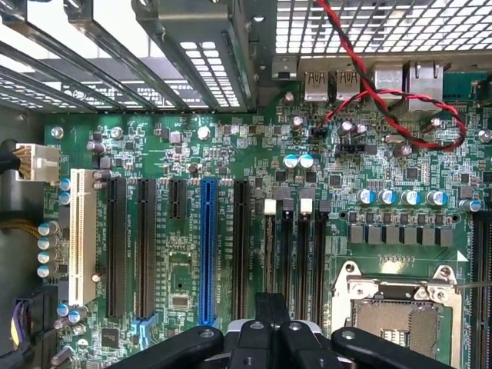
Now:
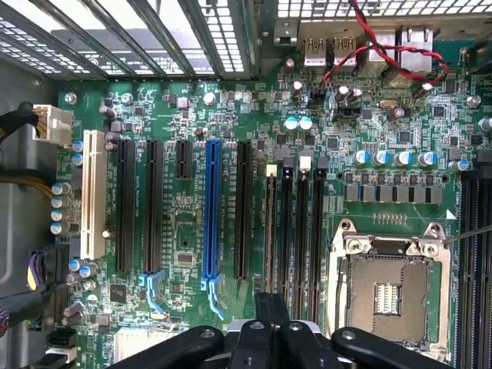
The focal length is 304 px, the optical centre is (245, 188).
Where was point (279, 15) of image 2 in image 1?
[277, 52]
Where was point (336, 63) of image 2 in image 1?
[338, 98]
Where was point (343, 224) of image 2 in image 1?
[347, 267]
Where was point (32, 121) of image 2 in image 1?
[14, 166]
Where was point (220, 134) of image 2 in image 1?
[215, 171]
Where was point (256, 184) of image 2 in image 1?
[254, 224]
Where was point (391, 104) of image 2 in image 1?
[397, 140]
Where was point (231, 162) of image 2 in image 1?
[228, 200]
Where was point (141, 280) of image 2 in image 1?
[134, 327]
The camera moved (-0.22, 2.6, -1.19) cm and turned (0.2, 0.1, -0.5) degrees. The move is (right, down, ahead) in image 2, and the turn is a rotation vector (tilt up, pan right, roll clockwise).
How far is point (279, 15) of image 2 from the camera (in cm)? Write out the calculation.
In image 1: (277, 52)
Lens distortion: small
Without the rotation = (277, 52) rotated by (-0.2, -0.1, 0.5) degrees = (278, 54)
Disparity in y = 54 - 15 = 39 px
Pixels from centre = 54 - 188 = -134 px
Depth = (focal length * move down - pixels from centre * move ahead) / disparity = (304 * 2.6 - (-134) * (-1.19)) / 39 = (790.4 - 159.46) / 39 = 630.94 / 39 = 16.2 cm
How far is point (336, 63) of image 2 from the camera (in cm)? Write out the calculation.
In image 1: (338, 98)
Lens distortion: small
Without the rotation = (338, 98) rotated by (-0.2, -0.1, 0.5) degrees = (338, 100)
Disparity in y = 100 - 63 = 37 px
Pixels from centre = 100 - 188 = -88 px
Depth = (focal length * move down - pixels from centre * move ahead) / disparity = (304 * 2.6 - (-88) * (-1.19)) / 37 = (790.4 - 104.72) / 37 = 685.68 / 37 = 18.5 cm
